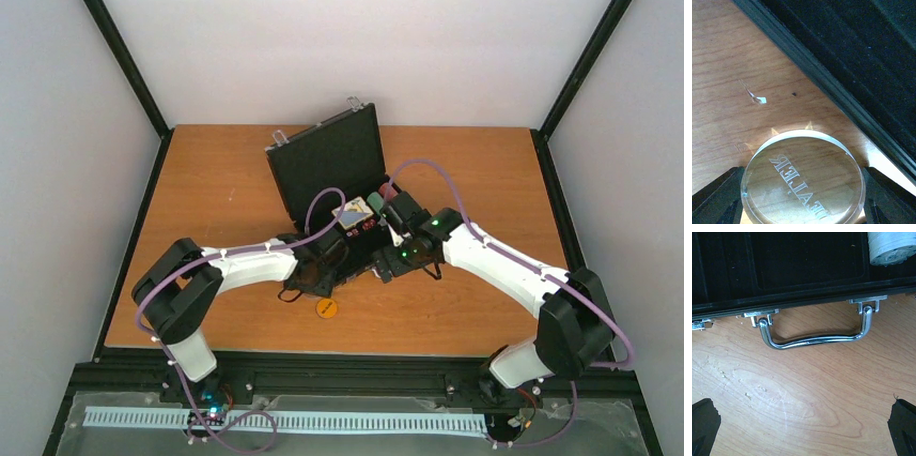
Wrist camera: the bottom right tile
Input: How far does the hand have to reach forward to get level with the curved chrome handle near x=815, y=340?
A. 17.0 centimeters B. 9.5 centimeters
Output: B. 9.5 centimeters
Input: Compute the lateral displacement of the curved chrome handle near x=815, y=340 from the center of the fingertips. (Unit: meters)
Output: Right by 0.012 meters.
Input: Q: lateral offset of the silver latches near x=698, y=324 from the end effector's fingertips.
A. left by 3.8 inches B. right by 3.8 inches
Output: A. left by 3.8 inches
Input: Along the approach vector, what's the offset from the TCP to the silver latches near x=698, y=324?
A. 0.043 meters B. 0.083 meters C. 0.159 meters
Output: B. 0.083 meters
